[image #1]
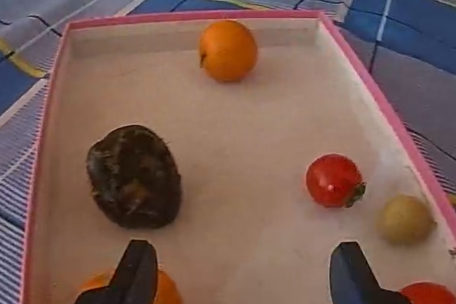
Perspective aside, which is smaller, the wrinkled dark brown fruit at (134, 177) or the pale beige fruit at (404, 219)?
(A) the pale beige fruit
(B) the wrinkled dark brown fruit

A

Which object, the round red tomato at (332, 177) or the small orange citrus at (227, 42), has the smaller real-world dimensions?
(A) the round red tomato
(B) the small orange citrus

A

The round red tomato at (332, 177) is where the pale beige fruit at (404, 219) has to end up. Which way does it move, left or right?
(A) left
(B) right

A

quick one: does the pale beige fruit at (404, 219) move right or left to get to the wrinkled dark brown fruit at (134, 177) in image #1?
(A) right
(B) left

B

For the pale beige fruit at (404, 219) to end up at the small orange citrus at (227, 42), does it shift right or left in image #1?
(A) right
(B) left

B

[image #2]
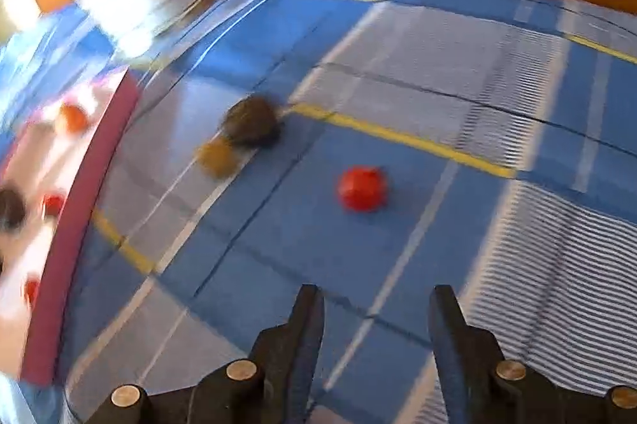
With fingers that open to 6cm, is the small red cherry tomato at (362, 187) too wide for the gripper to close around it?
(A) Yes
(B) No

B

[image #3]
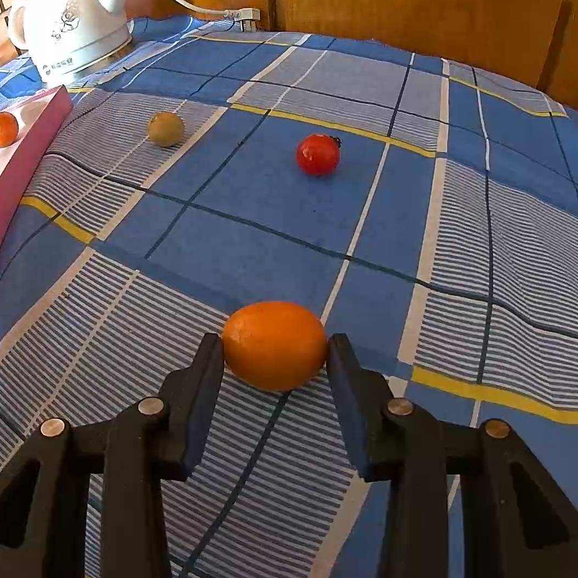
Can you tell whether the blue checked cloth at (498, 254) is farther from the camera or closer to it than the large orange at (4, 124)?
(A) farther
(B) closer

B

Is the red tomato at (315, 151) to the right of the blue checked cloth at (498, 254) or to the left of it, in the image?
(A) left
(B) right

A

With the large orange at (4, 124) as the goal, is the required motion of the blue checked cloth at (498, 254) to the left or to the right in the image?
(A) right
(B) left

B

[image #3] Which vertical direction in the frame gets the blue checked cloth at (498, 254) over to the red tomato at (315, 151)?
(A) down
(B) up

B

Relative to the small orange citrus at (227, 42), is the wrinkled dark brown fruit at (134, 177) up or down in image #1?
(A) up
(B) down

B

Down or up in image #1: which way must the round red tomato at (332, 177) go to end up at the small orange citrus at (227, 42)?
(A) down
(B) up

B

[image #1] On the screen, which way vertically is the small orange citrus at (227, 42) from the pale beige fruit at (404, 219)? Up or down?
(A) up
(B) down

A

